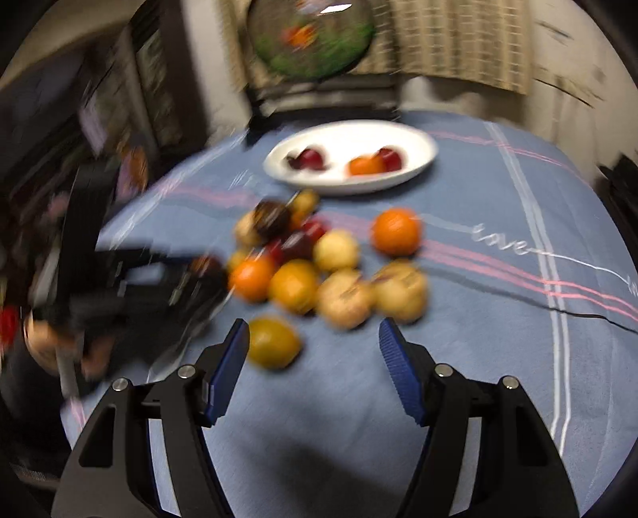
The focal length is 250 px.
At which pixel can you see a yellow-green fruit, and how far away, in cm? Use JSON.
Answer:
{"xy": [273, 342], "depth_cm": 14.5}

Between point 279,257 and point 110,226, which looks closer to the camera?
point 279,257

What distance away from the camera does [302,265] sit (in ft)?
0.64

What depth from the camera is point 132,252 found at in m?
0.18

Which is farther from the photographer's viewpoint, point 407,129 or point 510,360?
point 407,129

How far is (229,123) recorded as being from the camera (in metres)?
1.36

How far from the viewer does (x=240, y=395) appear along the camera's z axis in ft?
0.48

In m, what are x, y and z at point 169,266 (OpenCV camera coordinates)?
(-0.145, 0.006, 0.211)

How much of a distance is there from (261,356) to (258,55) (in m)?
0.60

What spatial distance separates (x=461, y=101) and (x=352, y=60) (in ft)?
2.41

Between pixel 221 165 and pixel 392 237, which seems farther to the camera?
pixel 221 165

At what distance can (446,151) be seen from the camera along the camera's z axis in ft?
1.11

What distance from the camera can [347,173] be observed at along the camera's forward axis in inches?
11.29

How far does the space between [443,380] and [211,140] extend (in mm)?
1566

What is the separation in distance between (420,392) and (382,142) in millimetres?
410

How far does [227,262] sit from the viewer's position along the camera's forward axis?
247 mm

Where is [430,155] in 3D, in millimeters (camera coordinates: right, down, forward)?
(152, -139, 278)

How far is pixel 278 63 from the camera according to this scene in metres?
0.41
